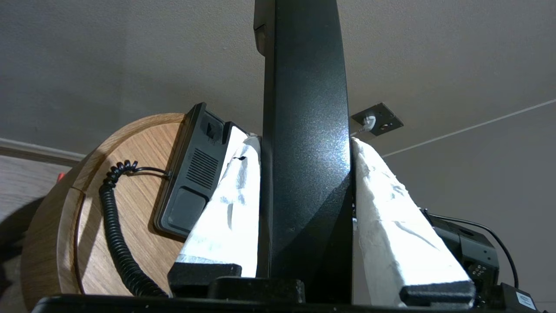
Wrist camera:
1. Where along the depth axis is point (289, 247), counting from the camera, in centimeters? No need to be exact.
9 centimeters
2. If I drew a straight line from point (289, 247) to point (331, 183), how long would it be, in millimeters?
28 millimeters
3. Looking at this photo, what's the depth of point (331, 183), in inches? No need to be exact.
4 inches
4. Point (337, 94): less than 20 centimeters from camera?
yes
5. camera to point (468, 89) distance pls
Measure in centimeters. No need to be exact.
68 centimeters
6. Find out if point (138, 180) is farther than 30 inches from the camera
no
